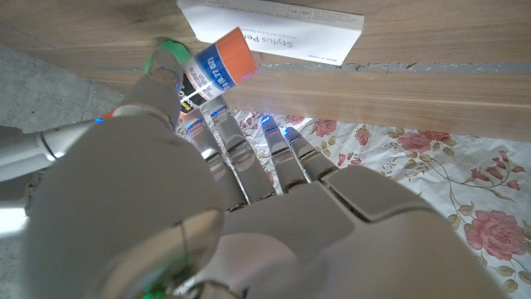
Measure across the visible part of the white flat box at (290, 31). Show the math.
Physical size ≈ 18.4 cm
Edges: (184, 15), (355, 41)
Size in the image = √((355 − 184)² + (41 − 15)²) = 173 px
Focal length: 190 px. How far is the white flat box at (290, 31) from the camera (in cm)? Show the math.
Depth = focal length × physical size / size in the image = 190 × 18.4 / 173 = 20.2 cm
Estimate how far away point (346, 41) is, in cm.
19.0
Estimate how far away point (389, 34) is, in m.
0.19
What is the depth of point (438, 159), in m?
0.40
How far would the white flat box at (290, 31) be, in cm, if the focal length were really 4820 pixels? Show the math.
Depth = focal length × physical size / size in the image = 4820 × 18.4 / 173 = 512.6 cm
